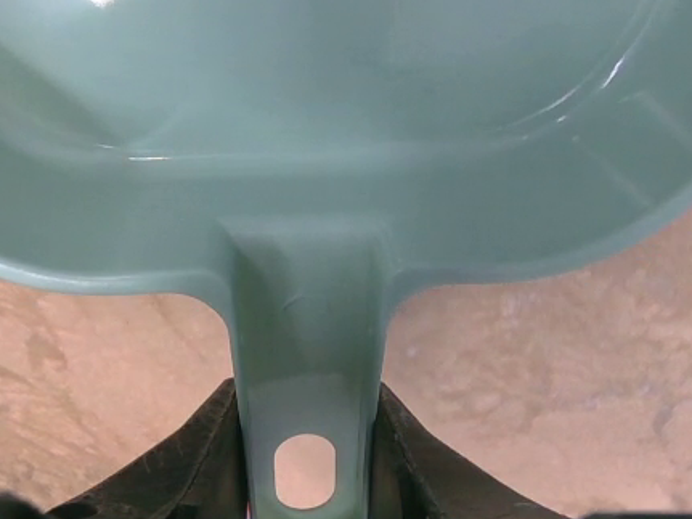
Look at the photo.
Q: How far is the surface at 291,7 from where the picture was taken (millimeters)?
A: 115 millimeters.
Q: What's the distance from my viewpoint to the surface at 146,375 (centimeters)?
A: 18 centimeters.
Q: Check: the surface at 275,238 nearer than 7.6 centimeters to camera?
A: No.
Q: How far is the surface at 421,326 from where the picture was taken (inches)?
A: 6 inches.
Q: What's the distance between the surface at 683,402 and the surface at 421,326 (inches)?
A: 3 inches.
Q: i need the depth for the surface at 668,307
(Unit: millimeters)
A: 154 millimeters.
